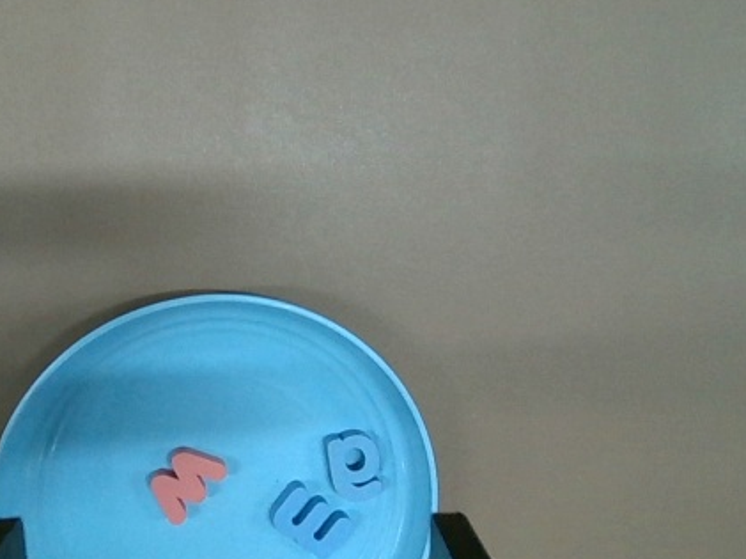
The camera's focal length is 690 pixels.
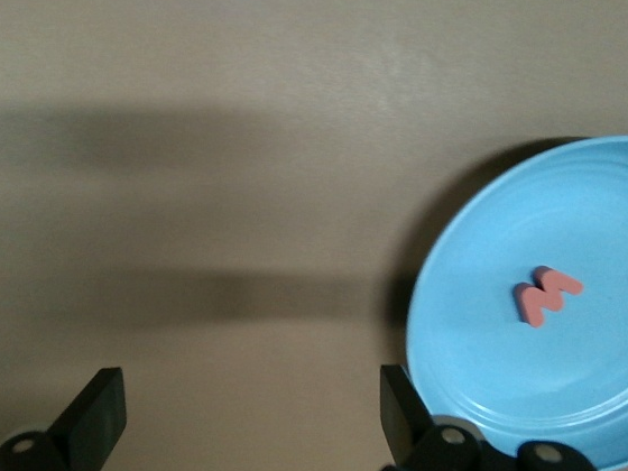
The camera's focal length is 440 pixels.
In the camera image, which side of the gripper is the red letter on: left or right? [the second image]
right
